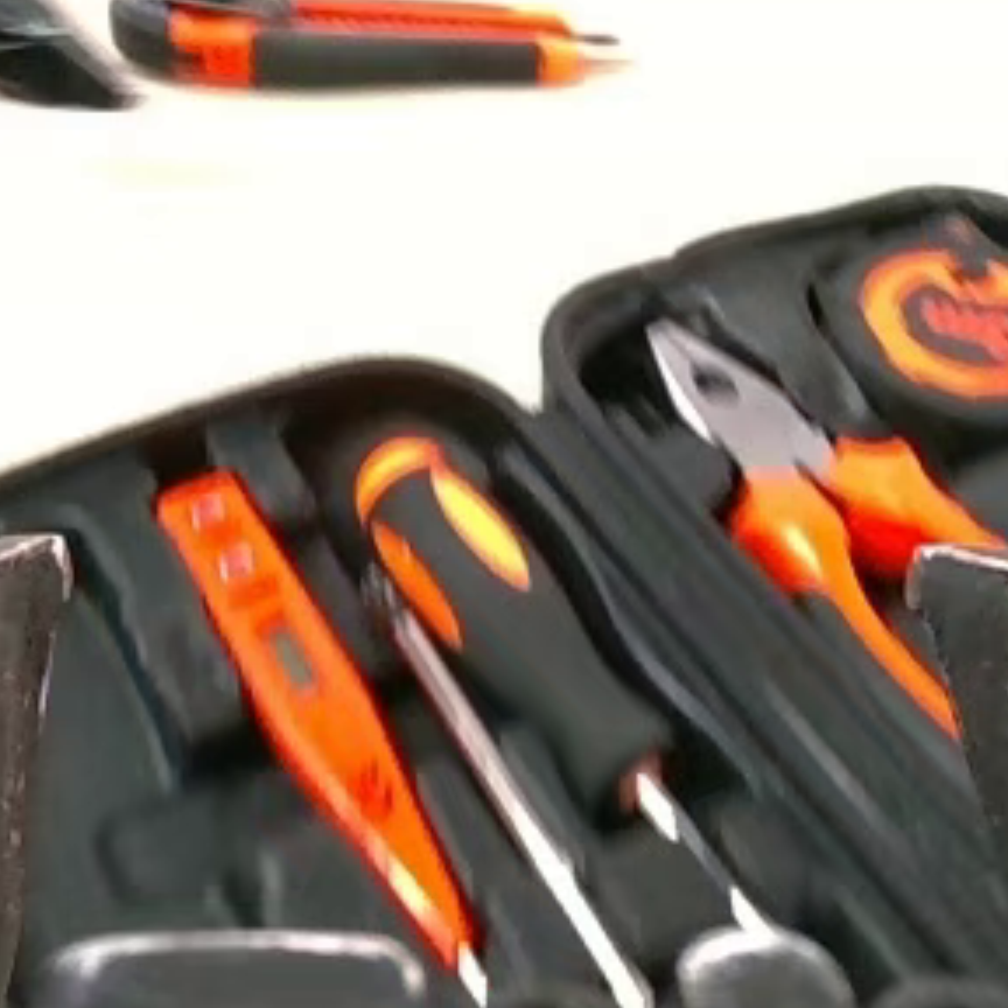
Q: the orange-and-black-handled screwdriver seen at (302, 687) how wide
In millimetres, please. Tell me briefly.
A: Probably around 17 millimeters.
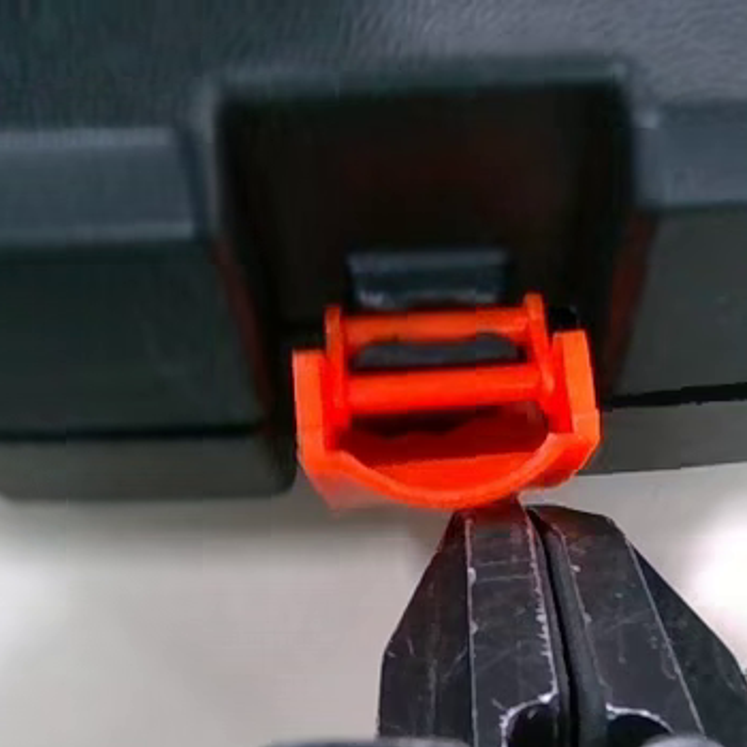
Q: the orange latch how wide
In millimetres, please. Tell me briefly.
A: Probably around 18 millimeters.
